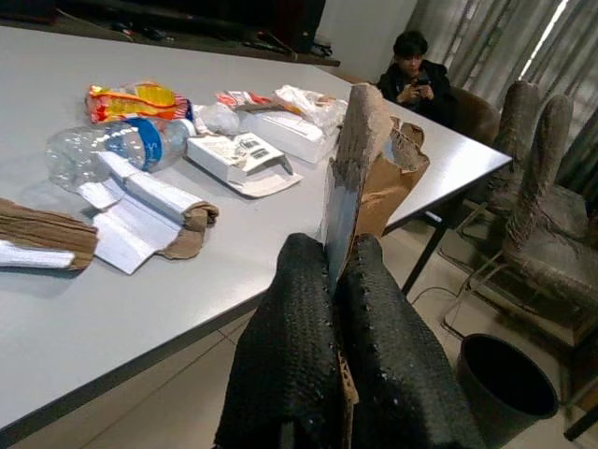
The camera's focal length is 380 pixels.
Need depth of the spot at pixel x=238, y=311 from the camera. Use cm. 26.8 cm
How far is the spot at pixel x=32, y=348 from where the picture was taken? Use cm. 19.4 cm
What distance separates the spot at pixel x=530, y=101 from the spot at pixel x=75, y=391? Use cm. 169.9 cm
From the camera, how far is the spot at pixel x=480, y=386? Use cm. 85.3 cm
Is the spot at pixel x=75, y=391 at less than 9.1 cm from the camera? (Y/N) N
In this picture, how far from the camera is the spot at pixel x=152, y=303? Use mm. 242 mm
